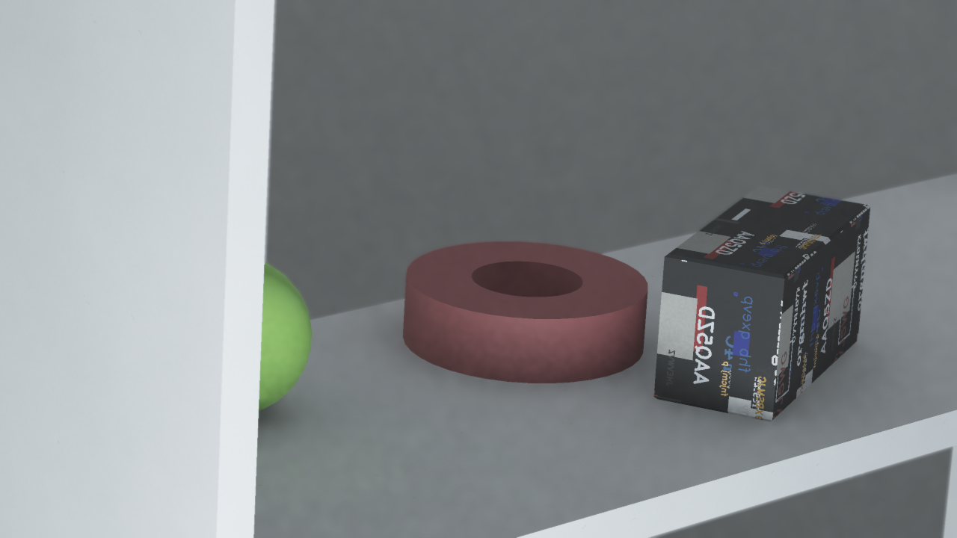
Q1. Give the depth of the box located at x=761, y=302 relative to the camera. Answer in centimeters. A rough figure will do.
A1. 96 centimetres

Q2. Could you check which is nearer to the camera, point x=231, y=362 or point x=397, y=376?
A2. point x=231, y=362

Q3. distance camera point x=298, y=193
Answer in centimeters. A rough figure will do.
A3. 391 centimetres

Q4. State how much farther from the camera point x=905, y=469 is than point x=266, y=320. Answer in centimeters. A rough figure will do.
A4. 270 centimetres

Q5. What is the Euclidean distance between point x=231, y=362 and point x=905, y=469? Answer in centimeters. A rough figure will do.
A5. 287 centimetres

